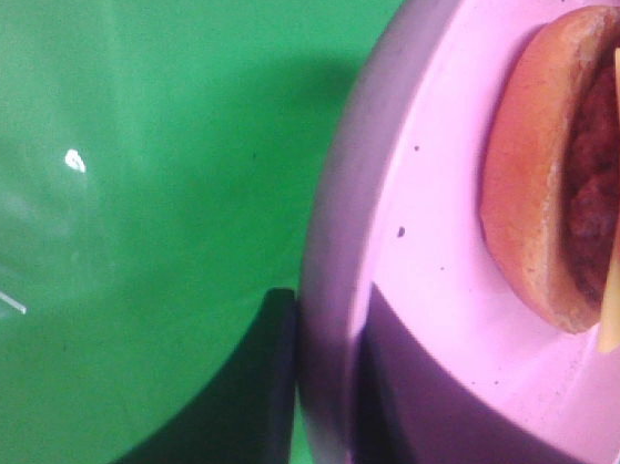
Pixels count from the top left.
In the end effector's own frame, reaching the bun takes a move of 6.2 cm right, 1.5 cm up and 3.8 cm forward.
